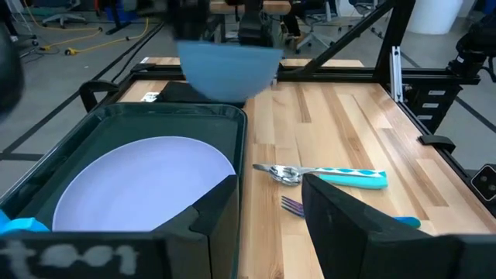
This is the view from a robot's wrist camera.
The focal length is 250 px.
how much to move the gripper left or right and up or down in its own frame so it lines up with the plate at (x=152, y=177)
left 175 mm, then down 144 mm
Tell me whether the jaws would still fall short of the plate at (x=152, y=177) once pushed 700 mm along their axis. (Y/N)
N
